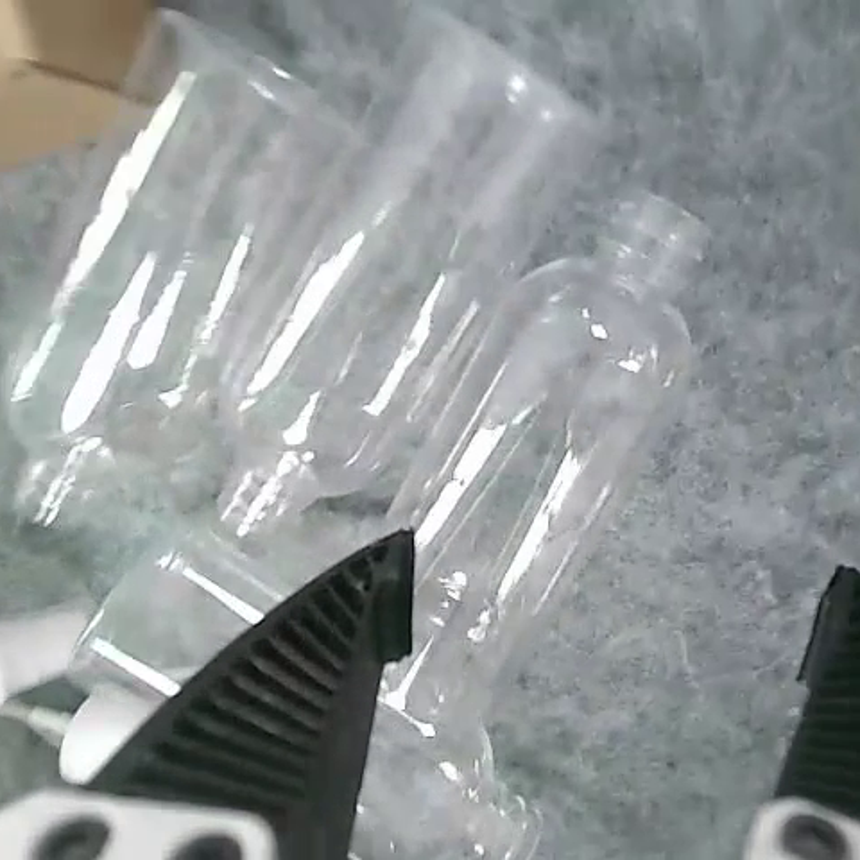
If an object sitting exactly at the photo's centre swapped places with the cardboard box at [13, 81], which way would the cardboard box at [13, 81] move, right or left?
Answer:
right
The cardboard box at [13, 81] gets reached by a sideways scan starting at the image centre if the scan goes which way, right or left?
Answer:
left
